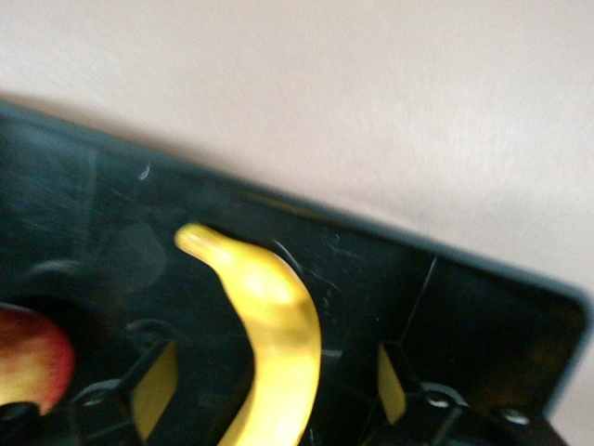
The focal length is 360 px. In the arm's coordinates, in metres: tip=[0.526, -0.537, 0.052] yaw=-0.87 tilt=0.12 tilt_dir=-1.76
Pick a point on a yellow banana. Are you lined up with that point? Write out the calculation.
Yellow banana: pixel (271, 301)
Where the gripper would land: (276, 344)
Gap right in the picture: about -0.003 m
Gap up in the picture: about 0.022 m
Picture right, in the arm's axes = (cos(yaw), sin(yaw)) = (cos(-0.87), sin(-0.87)) = (0.645, -0.764)
Picture up, in the arm's axes = (-sin(yaw), cos(yaw)) = (0.764, 0.645)
Move = gap right * picture right + gap up * picture up = -0.003 * (0.645, -0.764) + 0.022 * (0.764, 0.645) = (0.015, 0.016) m
Goal = tip + move = (0.526, -0.537) + (0.015, 0.016) = (0.541, -0.521) m
Distance to move = sqrt(0.015^2 + 0.016^2) = 0.022 m
Lined up (within 0.02 m)? 0.022 >= 0.02, so no
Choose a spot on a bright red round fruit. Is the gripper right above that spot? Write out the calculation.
Bright red round fruit: pixel (35, 348)
Where the gripper would land: (276, 344)
Gap right in the picture: about -0.117 m
Gap up in the picture: about 0.004 m
Picture right, in the arm's axes = (cos(yaw), sin(yaw)) = (cos(-0.87), sin(-0.87)) = (0.645, -0.764)
Picture up, in the arm's axes = (-sin(yaw), cos(yaw)) = (0.764, 0.645)
Move = gap right * picture right + gap up * picture up = -0.117 * (0.645, -0.764) + 0.004 * (0.764, 0.645) = (-0.072, 0.092) m
Goal = tip + move = (0.526, -0.537) + (-0.072, 0.092) = (0.454, -0.445) m
Distance to move = sqrt((-0.072)^2 + 0.092^2) = 0.117 m
Lined up (within 0.02 m)? 0.117 >= 0.02, so no
